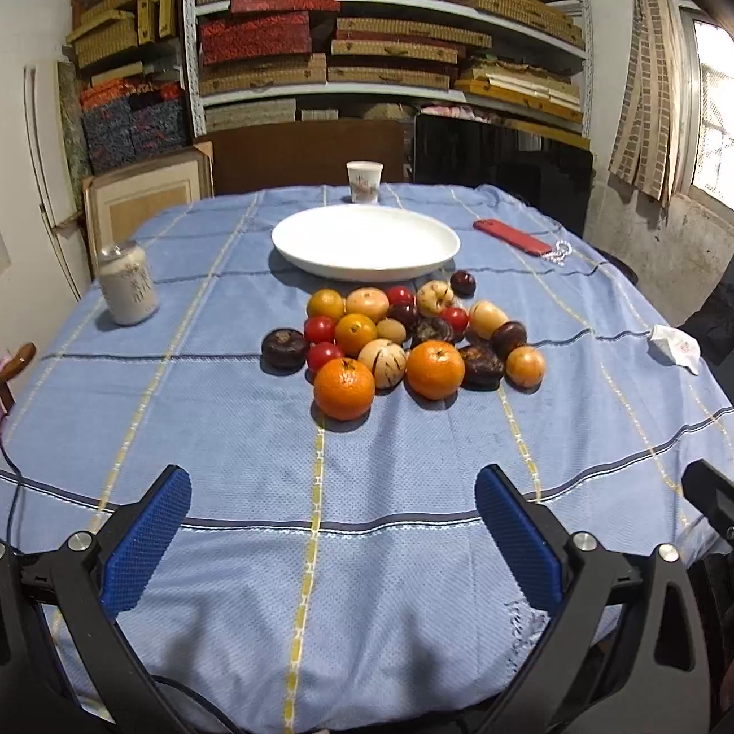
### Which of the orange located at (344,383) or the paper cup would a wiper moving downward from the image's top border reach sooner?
the paper cup

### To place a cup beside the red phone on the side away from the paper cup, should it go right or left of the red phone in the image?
right

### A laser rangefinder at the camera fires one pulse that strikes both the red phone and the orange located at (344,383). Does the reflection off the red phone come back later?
yes

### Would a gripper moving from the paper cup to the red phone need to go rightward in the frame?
yes

